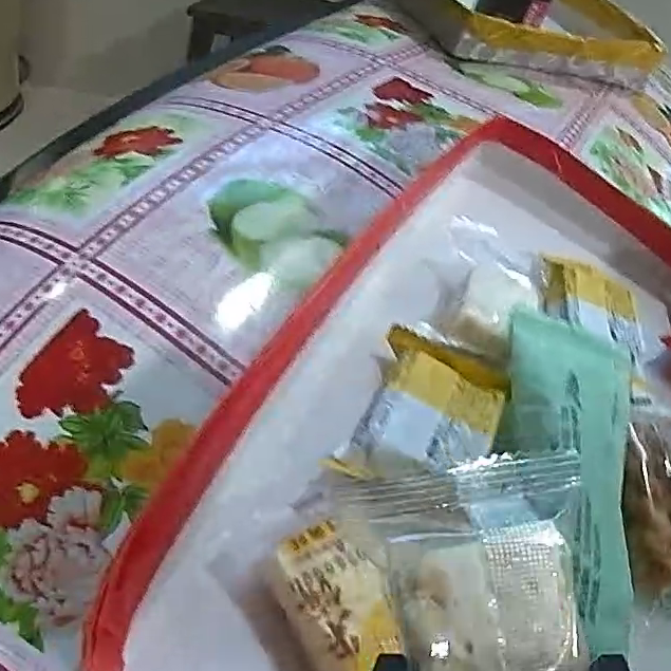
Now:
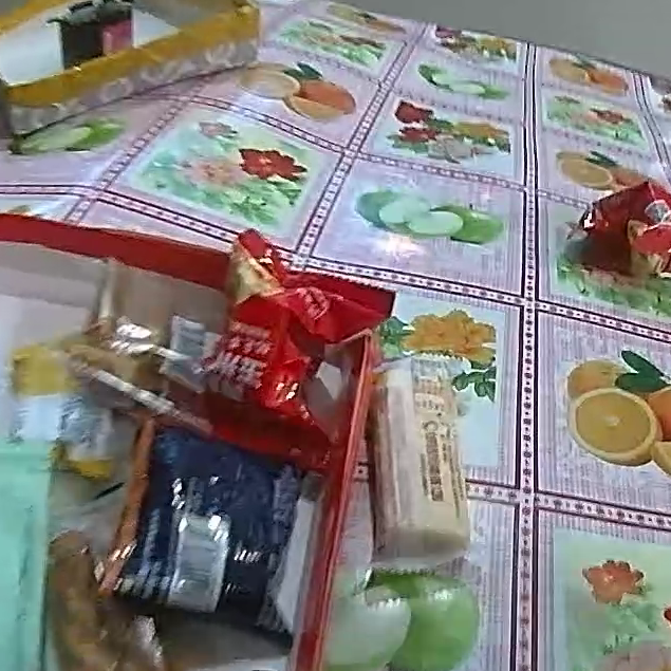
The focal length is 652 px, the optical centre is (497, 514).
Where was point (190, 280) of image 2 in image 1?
[668, 264]
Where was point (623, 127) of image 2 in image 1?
out of view
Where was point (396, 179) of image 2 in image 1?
out of view
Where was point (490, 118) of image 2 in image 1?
out of view
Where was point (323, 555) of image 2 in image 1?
out of view
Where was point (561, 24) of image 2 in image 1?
out of view
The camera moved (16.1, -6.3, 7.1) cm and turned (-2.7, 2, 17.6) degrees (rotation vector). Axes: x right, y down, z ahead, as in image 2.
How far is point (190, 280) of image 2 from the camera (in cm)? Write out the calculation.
In image 1: (668, 264)
Lens distortion: too large to triangulate
Depth ~ 23.3 cm
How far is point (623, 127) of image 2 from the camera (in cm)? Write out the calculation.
In image 1: out of view, so can't triangulate
Depth ~ 50.0 cm
